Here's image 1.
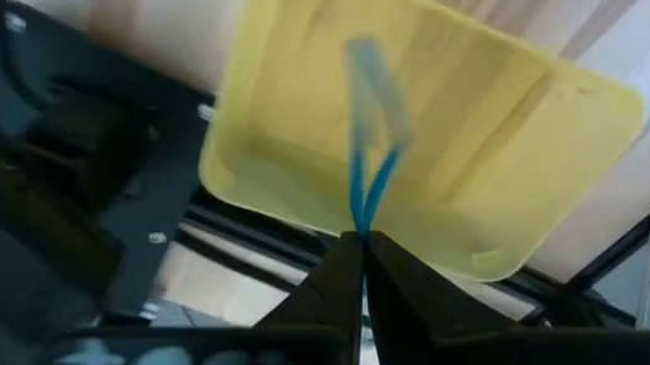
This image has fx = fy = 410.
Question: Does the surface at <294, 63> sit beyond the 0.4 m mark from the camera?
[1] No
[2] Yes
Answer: 1

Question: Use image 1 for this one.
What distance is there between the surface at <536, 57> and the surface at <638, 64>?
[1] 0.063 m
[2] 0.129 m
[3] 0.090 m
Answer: 1

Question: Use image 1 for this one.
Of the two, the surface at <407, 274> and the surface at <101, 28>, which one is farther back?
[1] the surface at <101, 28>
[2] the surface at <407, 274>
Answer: 1

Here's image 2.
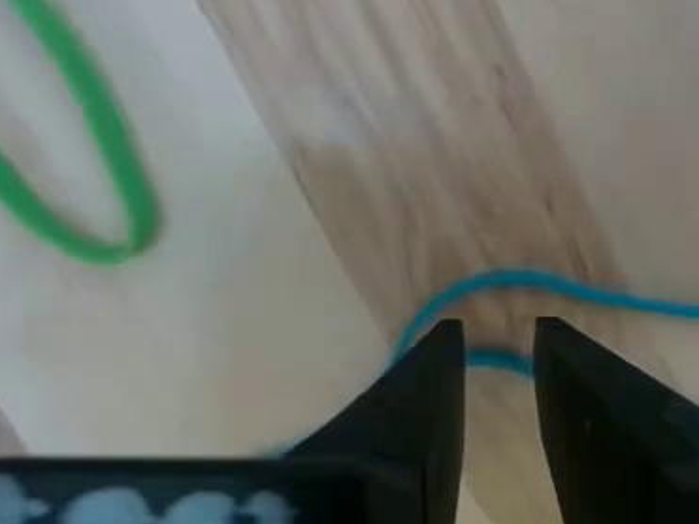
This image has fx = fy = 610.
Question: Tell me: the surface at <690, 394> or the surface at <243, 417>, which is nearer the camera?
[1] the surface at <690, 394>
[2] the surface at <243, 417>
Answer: 1

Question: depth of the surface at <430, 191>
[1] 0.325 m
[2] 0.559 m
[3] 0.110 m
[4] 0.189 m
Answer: 3

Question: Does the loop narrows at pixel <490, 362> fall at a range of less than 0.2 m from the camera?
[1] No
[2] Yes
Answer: 2

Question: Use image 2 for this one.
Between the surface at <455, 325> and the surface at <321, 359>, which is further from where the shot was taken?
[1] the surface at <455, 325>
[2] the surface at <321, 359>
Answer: 2

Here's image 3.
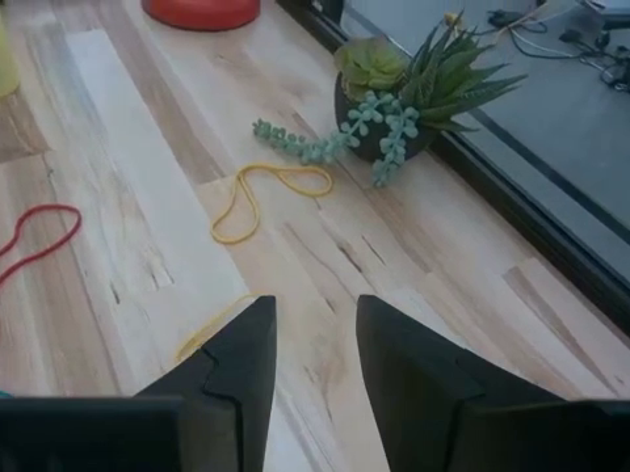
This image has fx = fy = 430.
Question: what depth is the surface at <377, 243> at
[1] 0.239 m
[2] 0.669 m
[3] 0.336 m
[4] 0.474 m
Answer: 3

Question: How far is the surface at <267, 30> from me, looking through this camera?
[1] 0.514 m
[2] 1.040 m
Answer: 1

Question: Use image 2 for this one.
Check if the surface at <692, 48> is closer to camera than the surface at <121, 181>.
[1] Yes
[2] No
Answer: 1

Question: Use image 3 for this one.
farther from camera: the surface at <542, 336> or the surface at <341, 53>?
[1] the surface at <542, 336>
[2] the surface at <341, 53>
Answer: 2

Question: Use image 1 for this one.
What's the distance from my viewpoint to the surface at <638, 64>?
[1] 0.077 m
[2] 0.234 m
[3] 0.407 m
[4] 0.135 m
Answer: 2

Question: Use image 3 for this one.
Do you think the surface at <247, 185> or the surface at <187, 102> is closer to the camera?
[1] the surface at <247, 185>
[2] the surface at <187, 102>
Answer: 1

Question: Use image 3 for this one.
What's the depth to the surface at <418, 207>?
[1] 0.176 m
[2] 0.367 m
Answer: 2

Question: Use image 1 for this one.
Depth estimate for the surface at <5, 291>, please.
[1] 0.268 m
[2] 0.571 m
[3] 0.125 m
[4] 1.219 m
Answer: 3

